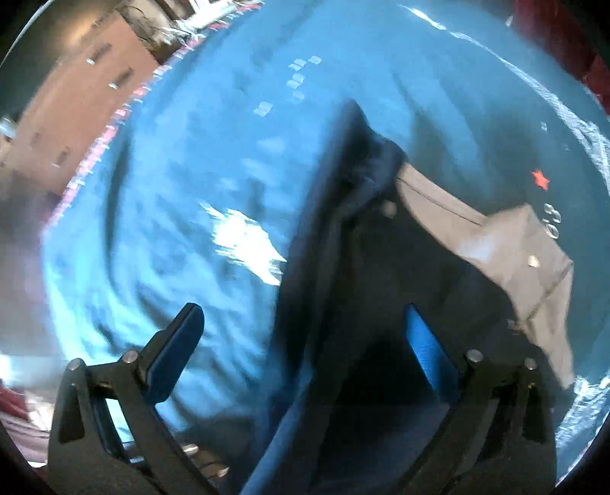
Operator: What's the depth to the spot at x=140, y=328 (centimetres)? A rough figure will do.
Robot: Close to 19cm.
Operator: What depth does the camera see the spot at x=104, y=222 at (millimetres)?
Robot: Close to 233mm.
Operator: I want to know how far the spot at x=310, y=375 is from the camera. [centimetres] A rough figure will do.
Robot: 16cm.
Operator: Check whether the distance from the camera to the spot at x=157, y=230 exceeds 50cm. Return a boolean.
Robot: False
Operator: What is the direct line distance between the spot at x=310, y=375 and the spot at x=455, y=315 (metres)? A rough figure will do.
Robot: My estimate is 0.13m.
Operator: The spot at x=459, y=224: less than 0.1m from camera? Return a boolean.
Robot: False
